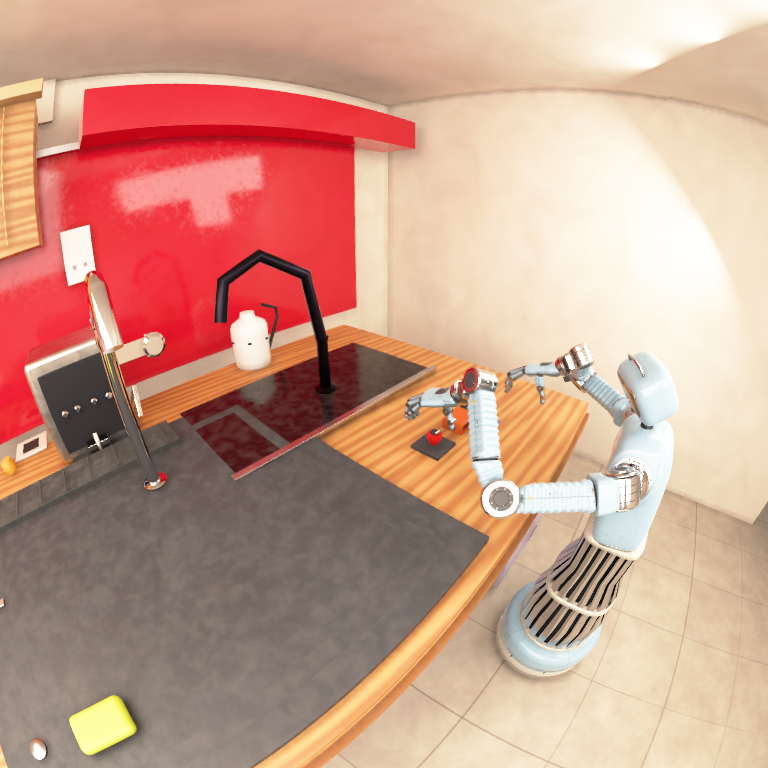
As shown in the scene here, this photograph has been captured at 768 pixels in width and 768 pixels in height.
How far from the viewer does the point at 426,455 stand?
4.048 feet

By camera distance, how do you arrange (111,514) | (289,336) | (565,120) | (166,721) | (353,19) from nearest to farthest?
(166,721)
(111,514)
(353,19)
(565,120)
(289,336)

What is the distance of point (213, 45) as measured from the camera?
42.37 inches

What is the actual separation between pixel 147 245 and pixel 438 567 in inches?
76.86

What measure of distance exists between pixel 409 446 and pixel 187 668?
1001 millimetres

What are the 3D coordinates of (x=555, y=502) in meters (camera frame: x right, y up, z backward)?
(0.388, -0.268, -0.719)

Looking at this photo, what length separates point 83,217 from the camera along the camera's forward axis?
1.182 metres

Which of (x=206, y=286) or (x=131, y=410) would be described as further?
(x=206, y=286)

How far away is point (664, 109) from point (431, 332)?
262.1 centimetres

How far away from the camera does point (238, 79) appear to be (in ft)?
5.100

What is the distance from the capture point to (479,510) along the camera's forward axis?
998 millimetres

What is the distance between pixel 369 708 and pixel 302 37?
2519 mm

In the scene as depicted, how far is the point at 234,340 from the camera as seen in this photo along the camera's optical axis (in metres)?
1.786

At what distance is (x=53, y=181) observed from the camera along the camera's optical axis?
98.1 centimetres

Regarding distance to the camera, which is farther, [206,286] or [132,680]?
[206,286]

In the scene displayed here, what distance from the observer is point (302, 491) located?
104.3 cm

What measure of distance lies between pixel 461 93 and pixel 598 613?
3.225m

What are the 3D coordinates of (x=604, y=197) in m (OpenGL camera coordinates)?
(1.424, 1.204, -1.796)

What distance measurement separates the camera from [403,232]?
2.961m

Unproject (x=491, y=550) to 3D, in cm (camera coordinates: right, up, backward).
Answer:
(28.8, -44.7, -86.4)

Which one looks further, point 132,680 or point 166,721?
point 132,680

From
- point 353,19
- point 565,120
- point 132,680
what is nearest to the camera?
point 132,680

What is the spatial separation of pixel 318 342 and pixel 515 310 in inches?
66.80
